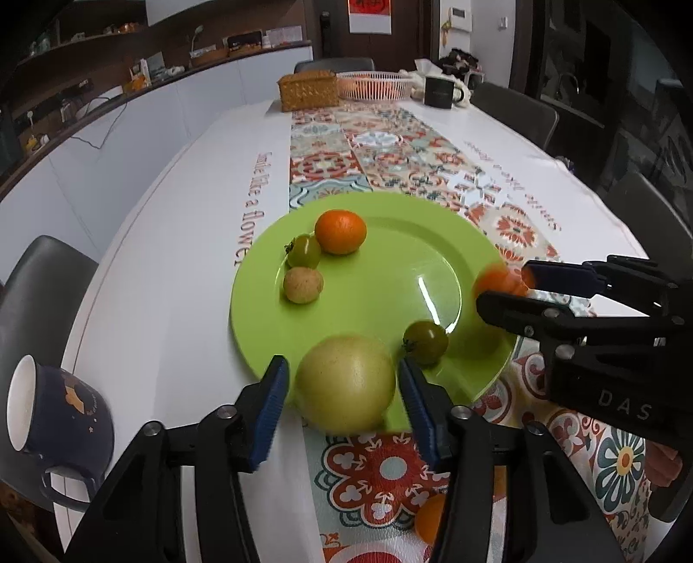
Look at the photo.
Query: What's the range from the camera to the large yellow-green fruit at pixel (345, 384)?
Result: 94 mm.
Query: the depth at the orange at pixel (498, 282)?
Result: 137 mm.
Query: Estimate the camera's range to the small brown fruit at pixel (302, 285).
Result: 181 mm.
